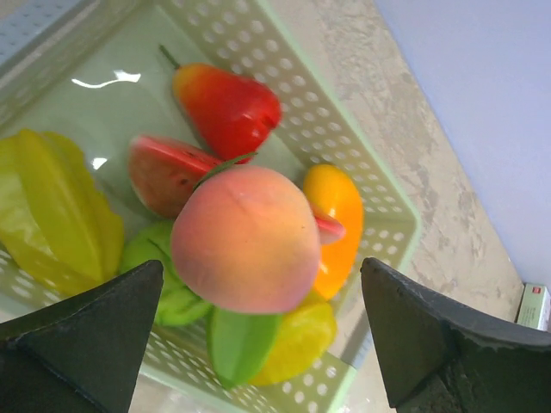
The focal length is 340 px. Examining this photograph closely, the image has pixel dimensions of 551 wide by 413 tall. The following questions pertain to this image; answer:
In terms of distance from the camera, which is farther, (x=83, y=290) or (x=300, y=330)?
(x=300, y=330)

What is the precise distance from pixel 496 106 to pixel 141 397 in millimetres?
484

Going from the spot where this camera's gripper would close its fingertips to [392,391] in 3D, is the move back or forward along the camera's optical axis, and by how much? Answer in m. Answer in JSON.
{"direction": "back", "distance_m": 0.037}

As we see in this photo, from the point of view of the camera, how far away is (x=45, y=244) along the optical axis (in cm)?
17.0

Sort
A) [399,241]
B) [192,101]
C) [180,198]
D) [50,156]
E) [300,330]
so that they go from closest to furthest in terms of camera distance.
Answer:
1. [50,156]
2. [180,198]
3. [192,101]
4. [300,330]
5. [399,241]

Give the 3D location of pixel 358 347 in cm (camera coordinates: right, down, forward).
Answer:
(6.3, 11.0, 26.7)

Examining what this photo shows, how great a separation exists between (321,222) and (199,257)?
0.313 feet

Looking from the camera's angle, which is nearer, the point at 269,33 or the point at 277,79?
the point at 269,33

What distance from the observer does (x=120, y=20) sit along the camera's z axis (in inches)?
8.48

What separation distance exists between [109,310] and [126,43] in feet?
0.661

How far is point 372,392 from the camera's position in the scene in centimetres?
40.3

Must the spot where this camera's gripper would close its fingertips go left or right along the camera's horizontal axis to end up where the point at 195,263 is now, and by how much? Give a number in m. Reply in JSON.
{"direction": "left", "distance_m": 0.032}

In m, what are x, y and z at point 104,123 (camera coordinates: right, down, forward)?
(-0.119, -0.058, 0.225)

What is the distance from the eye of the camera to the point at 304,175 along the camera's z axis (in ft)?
1.055

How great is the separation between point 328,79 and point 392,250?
18.4 centimetres

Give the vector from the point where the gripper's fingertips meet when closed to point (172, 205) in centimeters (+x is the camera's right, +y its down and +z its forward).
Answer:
(-5.8, -2.7, 5.7)

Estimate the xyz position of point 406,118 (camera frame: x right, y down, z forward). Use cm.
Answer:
(16.0, -11.5, 42.1)

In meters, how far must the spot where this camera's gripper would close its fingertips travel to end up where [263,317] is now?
0.090

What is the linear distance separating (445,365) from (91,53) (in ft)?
0.825

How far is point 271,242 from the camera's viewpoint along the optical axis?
0.154 metres

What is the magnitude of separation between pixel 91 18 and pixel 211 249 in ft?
0.444

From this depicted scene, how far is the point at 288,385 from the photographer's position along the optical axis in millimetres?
277

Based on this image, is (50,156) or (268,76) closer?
(50,156)

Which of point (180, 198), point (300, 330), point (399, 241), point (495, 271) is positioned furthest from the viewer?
point (495, 271)

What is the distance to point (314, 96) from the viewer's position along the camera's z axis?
0.792 feet

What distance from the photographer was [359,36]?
0.368 meters

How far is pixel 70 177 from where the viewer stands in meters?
0.174
